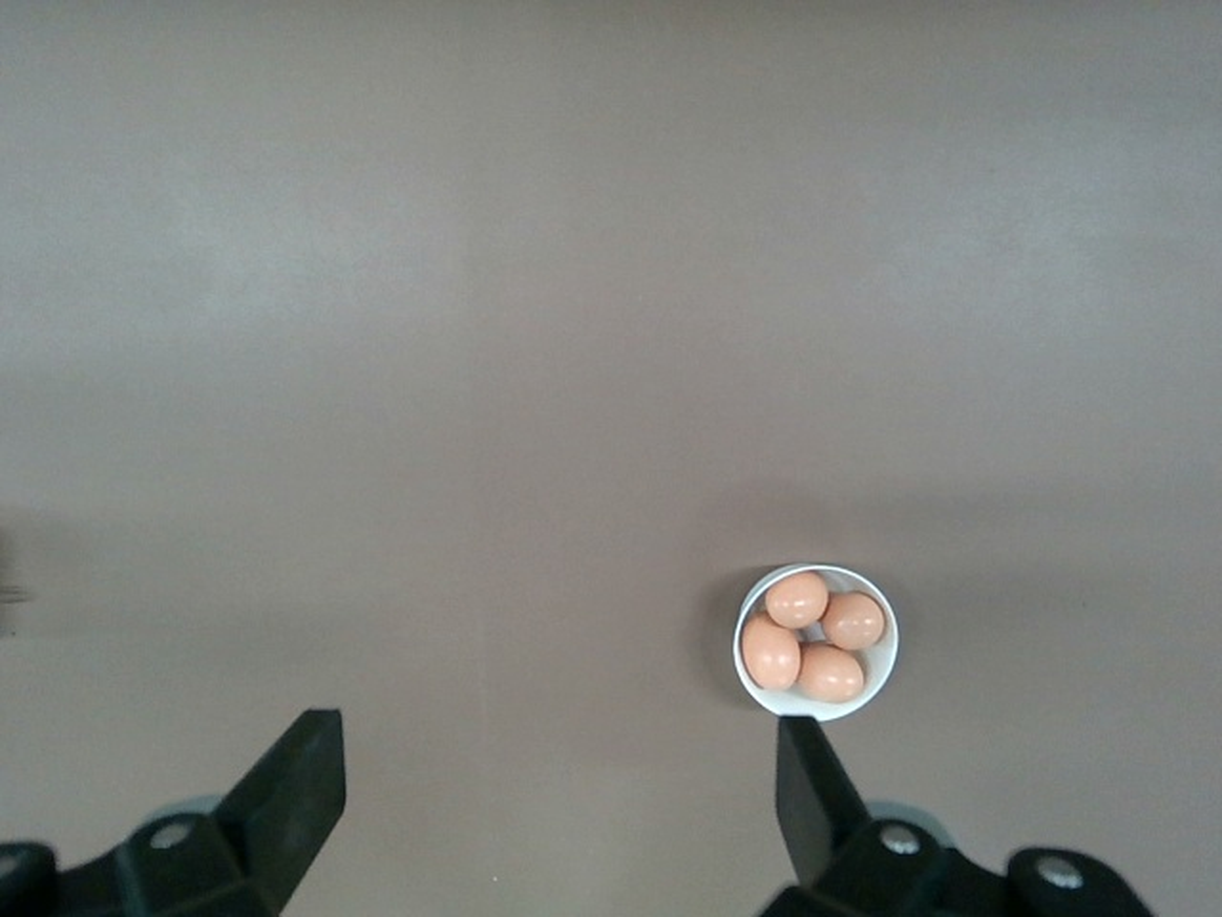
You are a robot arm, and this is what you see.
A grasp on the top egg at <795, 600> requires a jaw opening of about 4.6 centimeters.
